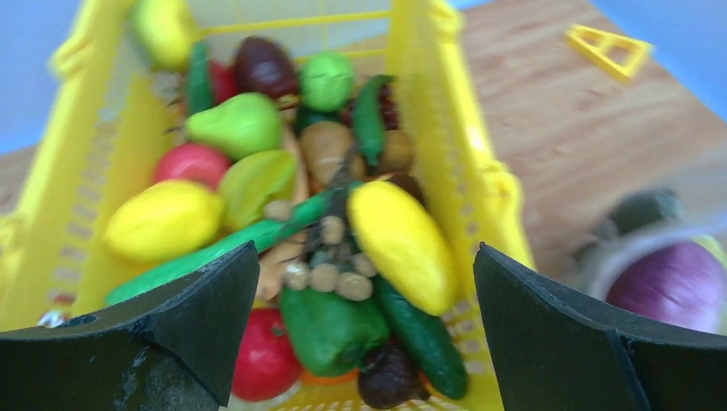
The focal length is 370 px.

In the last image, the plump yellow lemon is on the left.
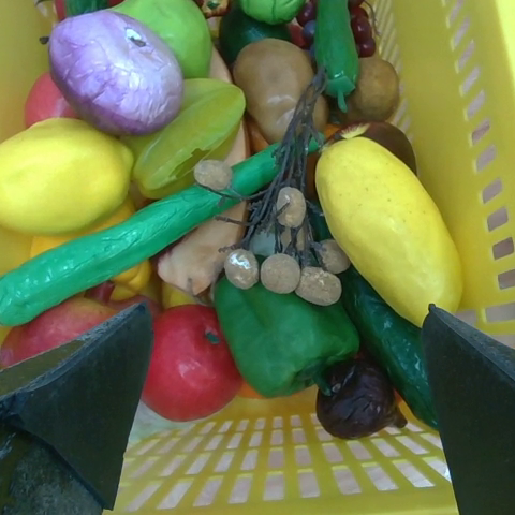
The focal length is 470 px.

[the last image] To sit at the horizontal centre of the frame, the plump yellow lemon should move right.
